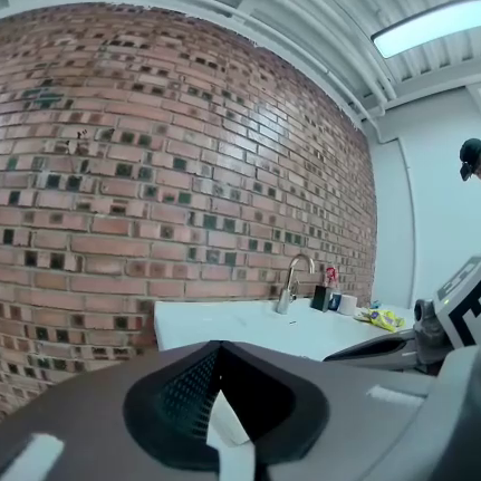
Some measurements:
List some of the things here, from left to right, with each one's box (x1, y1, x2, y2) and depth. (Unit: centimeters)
1. silver faucet: [276, 253, 315, 315]; 66.0 cm
2. white mug: [337, 295, 357, 316]; 71.6 cm

